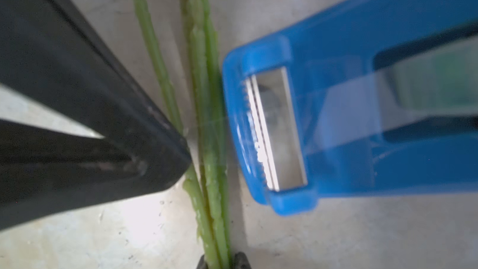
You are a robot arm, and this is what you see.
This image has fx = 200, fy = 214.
Prompt: Determine the left-right offset of the stems at (200, 57) from the fingertips. (in meters) Just the number. Positive means right.
Response: -0.010

Prompt: From what the wrist cam shows, up or down to be dead-on the stems at (200, 57)?
Response: up

Prompt: Distance of the stems at (200, 57) from the lens in meters? Just the number.
Response: 0.078

